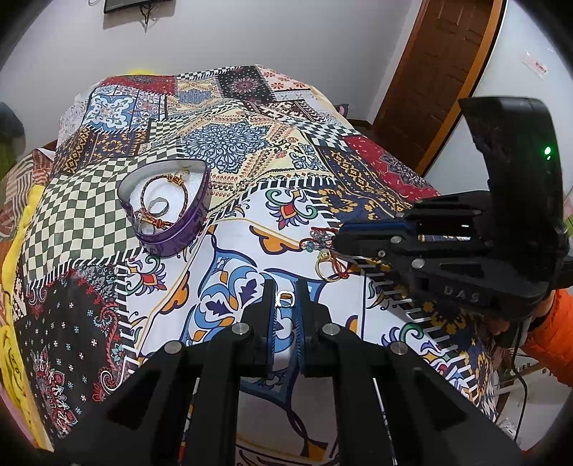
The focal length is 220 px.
Please verify whether the lens is less than 540 millimetres from the bedspread @ (229, 143).
A. Yes
B. No

A.

What depth does the camera see the spot at pixel (324, 99) at?
A. 626 millimetres
B. 407 millimetres

A.

Which one is closer up, the spot at pixel (211, 126) or the spot at pixel (308, 162)?
A. the spot at pixel (308, 162)
B. the spot at pixel (211, 126)

A.

How far away from the viewer does the spot at pixel (302, 409) sit?
A. 266 millimetres
B. 471 millimetres
C. 85 millimetres
D. 150 millimetres

C.

Tell me the distance between the bedspread @ (229, 143) and the spot at pixel (239, 260).
A. 808 millimetres
B. 186 millimetres
C. 388 millimetres

B.

